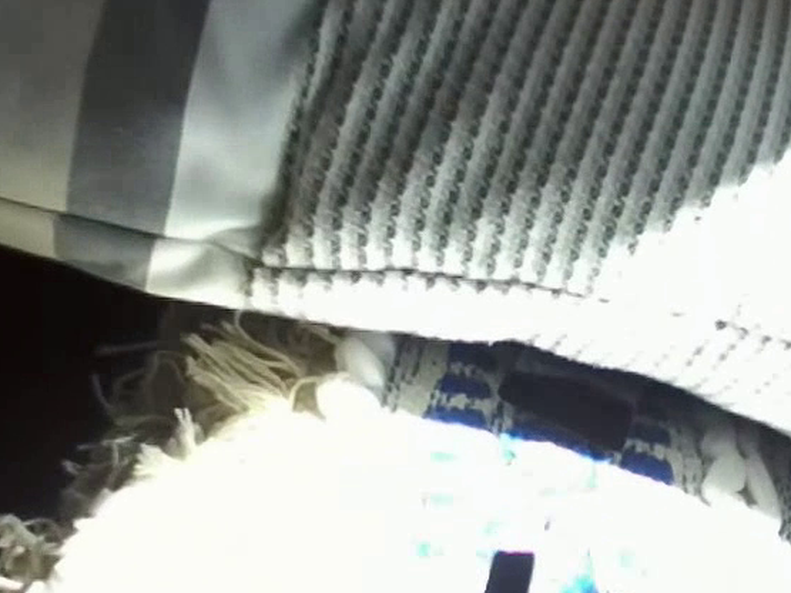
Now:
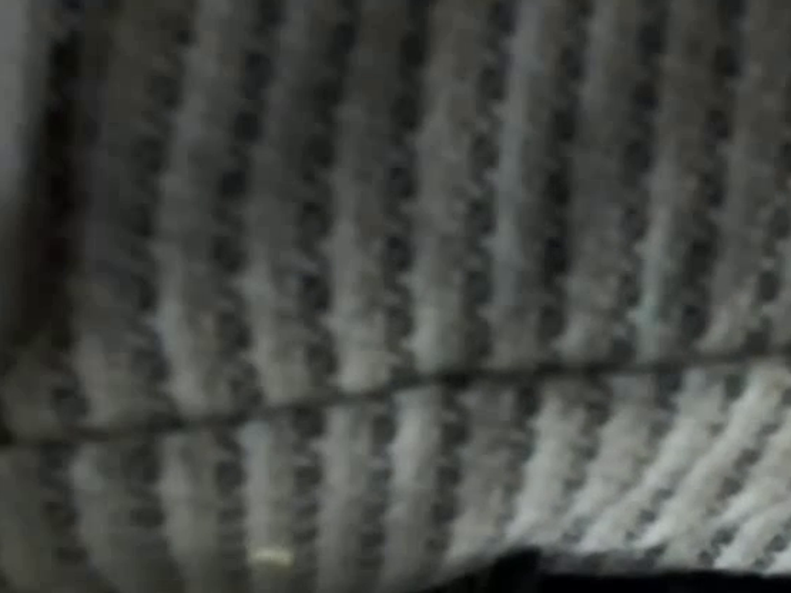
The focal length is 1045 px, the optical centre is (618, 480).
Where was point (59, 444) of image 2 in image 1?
[278, 265]
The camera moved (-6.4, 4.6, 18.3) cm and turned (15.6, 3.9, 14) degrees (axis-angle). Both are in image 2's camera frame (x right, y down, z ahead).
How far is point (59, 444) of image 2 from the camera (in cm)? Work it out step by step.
In image 1: (278, 265)
Lens distortion: small
With the camera's turn undone = (278, 265) rotated by (-15.6, -3.9, -14) degrees = (193, 647)
Parallax in y = 647 − 444 = 203 px
Pixels from centre = 647 − 480 = 167 px
Depth = (focal length × move down − pixels from centre × move ahead) / parallax = (1045 × 4.6 − 167 × 18.3) / 203 = (4807 − 3056.1) / 203 = 1750.9 / 203 = 8.6 cm
